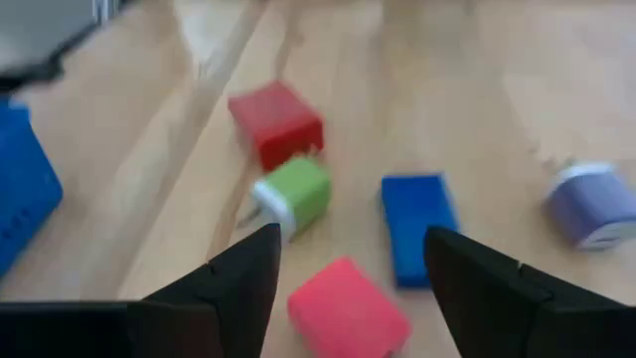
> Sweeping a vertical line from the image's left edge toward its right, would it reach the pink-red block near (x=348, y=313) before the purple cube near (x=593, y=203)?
yes
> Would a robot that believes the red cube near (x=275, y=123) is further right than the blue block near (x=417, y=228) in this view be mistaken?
yes
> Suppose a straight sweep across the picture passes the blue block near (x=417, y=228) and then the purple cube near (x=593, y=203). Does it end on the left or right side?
right
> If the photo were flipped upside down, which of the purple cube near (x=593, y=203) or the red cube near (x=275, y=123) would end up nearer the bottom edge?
the red cube
